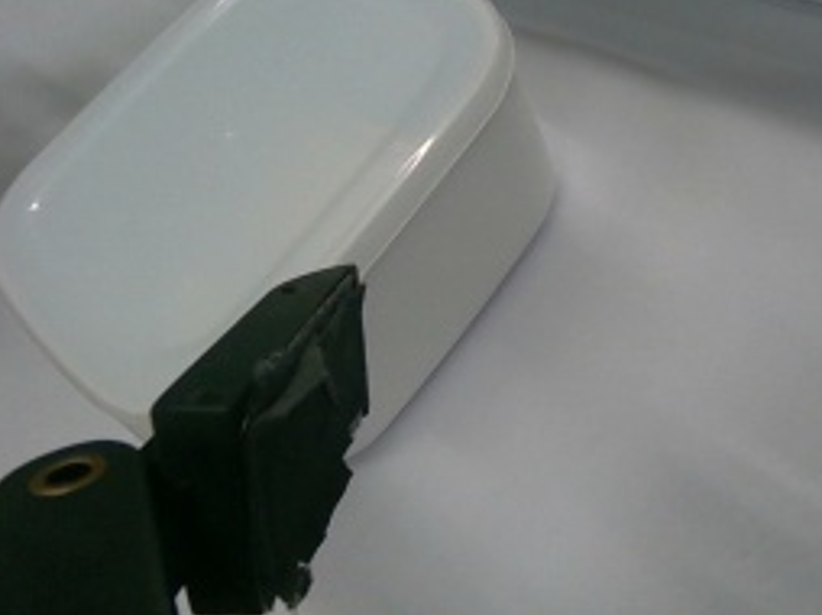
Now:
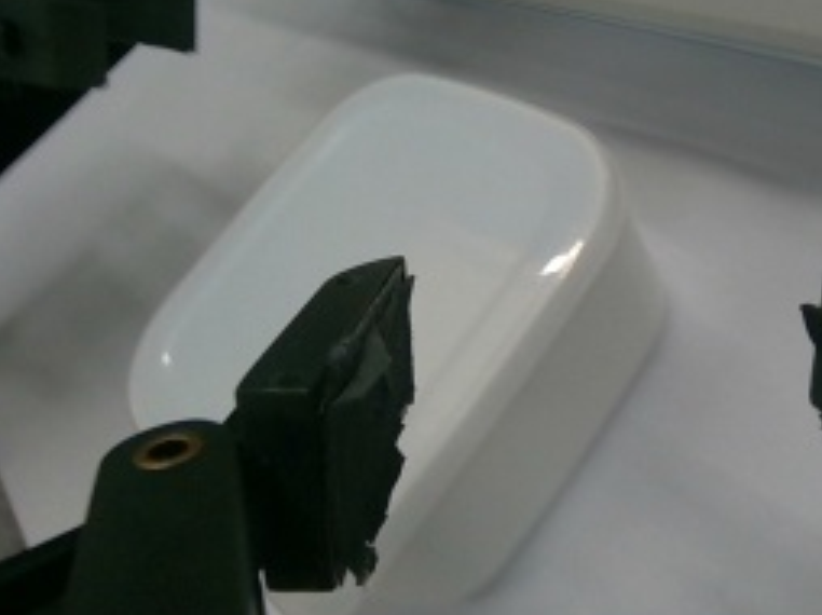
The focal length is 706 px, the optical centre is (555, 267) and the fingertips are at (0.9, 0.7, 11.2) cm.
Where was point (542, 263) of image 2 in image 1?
[412, 139]
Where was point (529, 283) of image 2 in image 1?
[395, 159]
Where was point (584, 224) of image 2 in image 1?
[463, 93]
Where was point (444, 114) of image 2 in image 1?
out of view
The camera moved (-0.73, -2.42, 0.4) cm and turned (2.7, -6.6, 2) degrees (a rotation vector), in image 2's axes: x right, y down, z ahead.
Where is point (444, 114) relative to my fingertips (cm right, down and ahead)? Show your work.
Match in image 1: out of view, so can't triangulate
Depth by eye ~ 19.1 cm
Right of the camera = (x - centre x) * depth / focal length = (444 - 555) * 19.1 / 706 = -3.0 cm
Down from the camera = (y - centre y) * depth / focal length = (114 - 267) * 19.1 / 706 = -4.1 cm
From the fingertips = (right, down, depth) - fingertips = (-3.0, -4.1, 19.1) - (0.9, 0.7, 11.2) = (-3.9, -4.8, 7.9) cm
Would closing now pinch that exact spot? no
